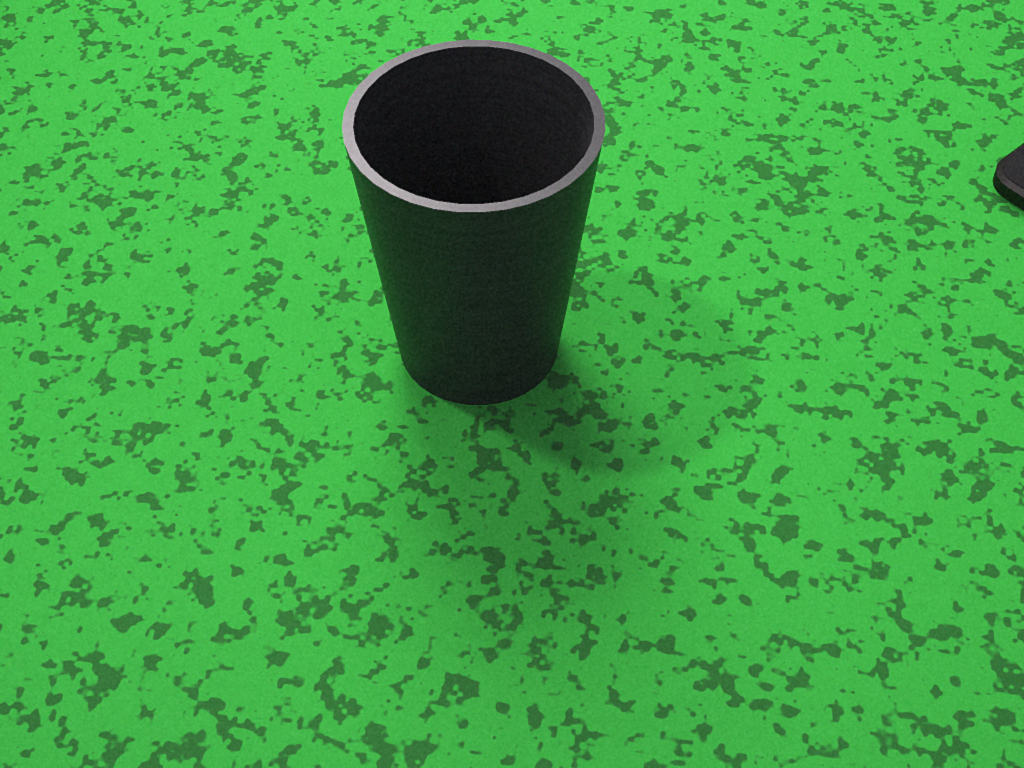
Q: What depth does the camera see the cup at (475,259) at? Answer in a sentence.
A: The cup at (475,259) sits 0.411 metres from the camera.
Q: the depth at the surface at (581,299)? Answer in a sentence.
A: The surface at (581,299) has a depth from the camera of 0.499 metres.
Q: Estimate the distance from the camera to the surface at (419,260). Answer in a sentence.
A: Along the camera's viewing axis, the surface at (419,260) is 0.417 metres out.
